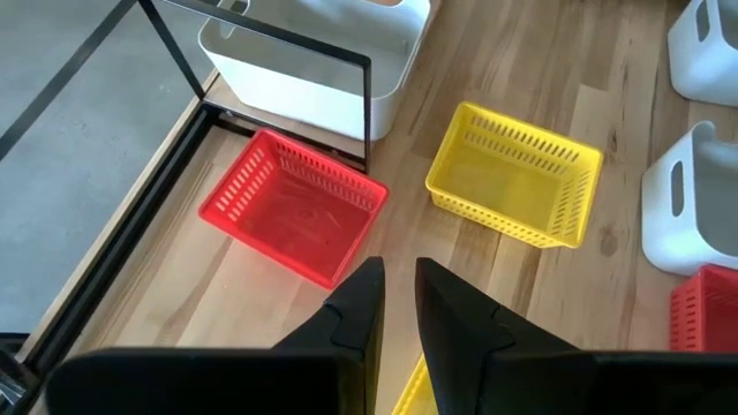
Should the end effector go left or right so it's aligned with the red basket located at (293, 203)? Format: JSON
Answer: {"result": "left"}
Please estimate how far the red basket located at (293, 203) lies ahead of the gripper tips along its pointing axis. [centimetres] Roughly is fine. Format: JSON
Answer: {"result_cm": 30}
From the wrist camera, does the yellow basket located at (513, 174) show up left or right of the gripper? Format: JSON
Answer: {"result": "right"}
